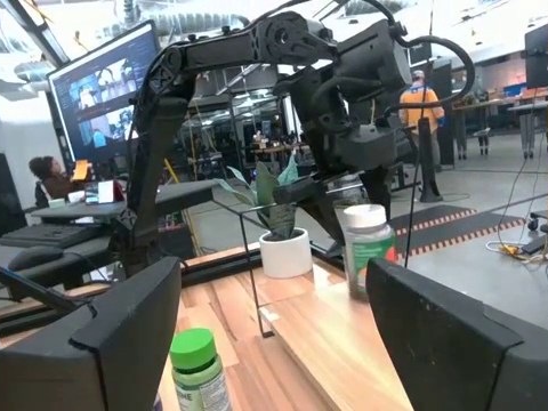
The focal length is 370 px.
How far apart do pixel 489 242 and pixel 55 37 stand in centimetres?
430.5

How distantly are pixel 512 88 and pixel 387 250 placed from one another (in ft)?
16.299

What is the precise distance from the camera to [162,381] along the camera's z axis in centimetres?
44.2

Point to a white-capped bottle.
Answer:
(368,251)

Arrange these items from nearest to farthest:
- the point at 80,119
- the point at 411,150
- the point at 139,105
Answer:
the point at 411,150, the point at 139,105, the point at 80,119

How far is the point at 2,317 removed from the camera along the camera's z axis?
68.2 centimetres

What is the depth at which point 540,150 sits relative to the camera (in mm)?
4410

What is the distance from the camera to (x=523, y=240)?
9.241ft

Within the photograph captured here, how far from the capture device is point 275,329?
447 mm

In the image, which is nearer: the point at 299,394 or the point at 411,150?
the point at 299,394

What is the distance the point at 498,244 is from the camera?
280.7cm

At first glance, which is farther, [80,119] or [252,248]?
[80,119]

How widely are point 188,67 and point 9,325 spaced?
0.571 meters

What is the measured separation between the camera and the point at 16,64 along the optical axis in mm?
3948

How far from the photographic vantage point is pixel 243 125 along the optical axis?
469.1 centimetres

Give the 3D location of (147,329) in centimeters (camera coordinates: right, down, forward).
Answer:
(-2.7, 2.6, 7.6)

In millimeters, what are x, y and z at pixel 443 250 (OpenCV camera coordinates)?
(1260, 339, 2880)

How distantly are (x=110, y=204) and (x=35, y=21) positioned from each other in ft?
10.472
